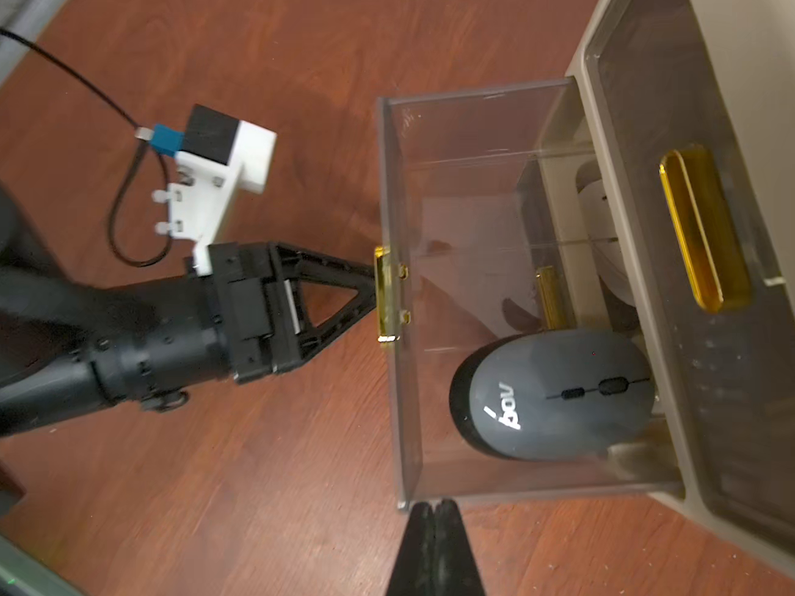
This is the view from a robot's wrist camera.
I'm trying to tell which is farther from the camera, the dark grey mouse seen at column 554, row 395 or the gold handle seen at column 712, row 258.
The dark grey mouse.

